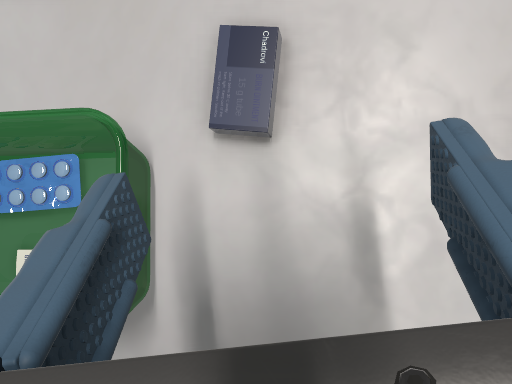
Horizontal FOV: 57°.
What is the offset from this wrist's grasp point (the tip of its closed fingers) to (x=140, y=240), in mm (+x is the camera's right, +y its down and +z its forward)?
(-45, 18, 1)

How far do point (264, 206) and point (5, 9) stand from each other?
25.5 centimetres

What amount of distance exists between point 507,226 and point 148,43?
1.004ft

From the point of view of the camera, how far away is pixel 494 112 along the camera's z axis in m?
0.304

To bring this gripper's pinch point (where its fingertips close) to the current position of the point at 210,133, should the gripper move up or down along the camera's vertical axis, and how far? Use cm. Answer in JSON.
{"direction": "up", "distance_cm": 3.9}

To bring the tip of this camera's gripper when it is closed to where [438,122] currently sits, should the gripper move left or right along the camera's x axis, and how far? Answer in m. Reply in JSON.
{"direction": "right", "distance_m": 0.046}

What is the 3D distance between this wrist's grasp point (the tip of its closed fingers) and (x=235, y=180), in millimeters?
178

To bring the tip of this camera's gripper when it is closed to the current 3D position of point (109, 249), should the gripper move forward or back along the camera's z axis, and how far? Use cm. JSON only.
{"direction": "back", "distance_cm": 2.0}

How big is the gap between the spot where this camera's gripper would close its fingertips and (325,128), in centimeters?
17.8

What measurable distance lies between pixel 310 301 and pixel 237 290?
50mm

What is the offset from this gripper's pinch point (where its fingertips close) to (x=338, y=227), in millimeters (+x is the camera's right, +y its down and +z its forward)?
(48, 26, 163)

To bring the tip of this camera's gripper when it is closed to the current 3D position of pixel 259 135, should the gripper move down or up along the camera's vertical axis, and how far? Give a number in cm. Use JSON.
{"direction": "up", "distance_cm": 3.6}

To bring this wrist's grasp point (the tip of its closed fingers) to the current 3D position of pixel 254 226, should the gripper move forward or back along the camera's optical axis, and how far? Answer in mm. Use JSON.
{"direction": "forward", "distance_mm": 173}

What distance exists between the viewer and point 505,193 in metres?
0.101

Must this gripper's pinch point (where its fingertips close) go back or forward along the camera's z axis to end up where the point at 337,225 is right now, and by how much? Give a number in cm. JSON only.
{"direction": "forward", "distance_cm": 16.3}

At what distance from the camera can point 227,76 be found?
31.4 cm

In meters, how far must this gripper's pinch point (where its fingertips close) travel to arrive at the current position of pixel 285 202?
0.171

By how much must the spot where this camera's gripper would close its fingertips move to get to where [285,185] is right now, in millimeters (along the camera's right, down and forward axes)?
(13, -2, 171)

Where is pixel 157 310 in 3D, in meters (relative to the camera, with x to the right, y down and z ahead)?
(-0.069, 0.084, 0.334)

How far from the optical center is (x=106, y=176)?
0.151 meters
